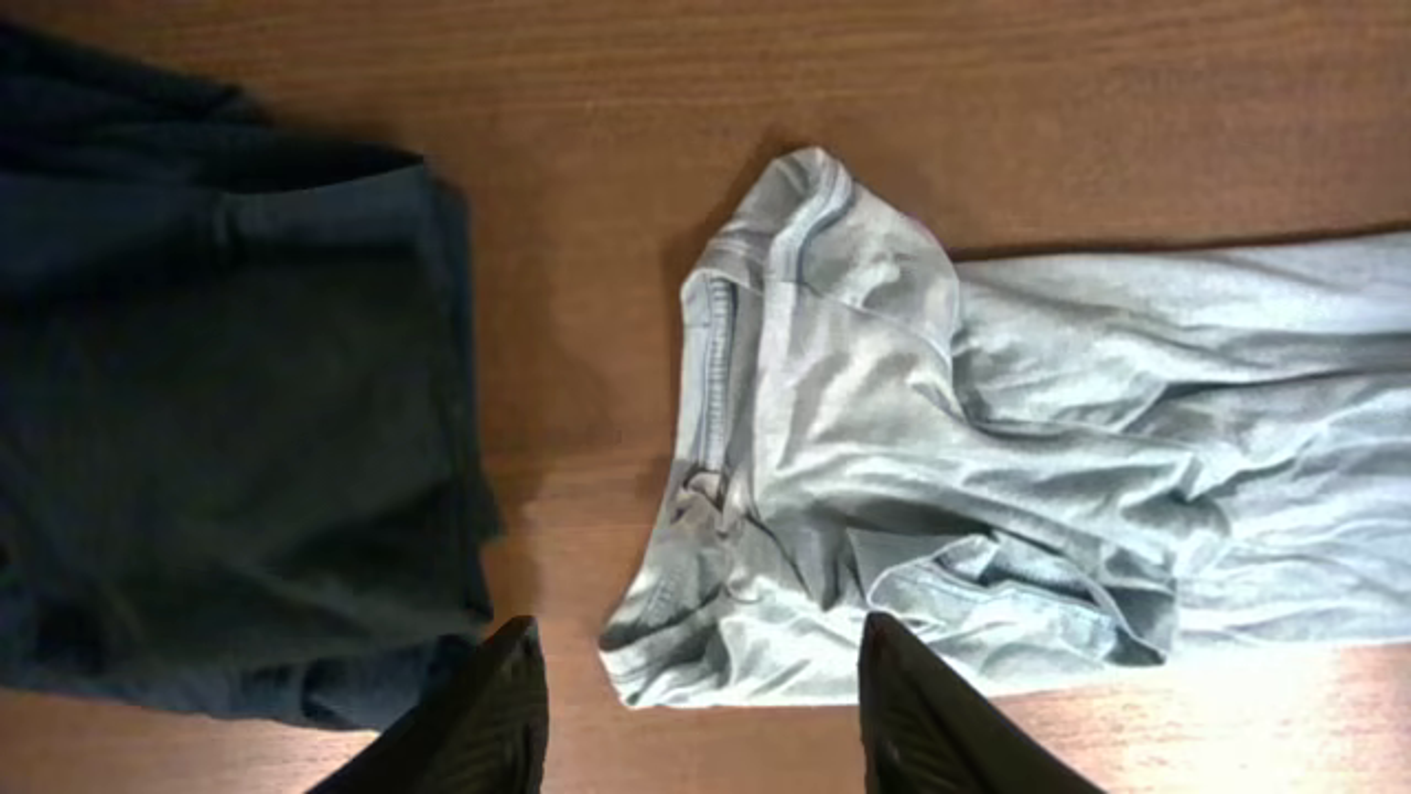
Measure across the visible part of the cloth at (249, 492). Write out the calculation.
Actual size ≈ 24.7 cm
Endpoints: (249, 104), (249, 715)
Size in the image = 715 − 104 = 611 px
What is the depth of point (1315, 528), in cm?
31.2
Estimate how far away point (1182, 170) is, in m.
0.292
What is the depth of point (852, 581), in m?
0.301
